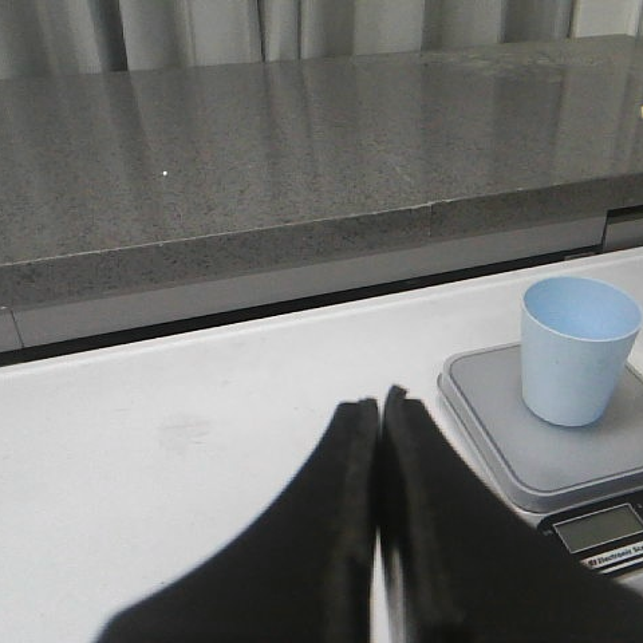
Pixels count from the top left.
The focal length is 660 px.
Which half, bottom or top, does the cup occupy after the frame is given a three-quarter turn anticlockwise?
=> bottom
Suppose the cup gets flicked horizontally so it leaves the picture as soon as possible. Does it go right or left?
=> right
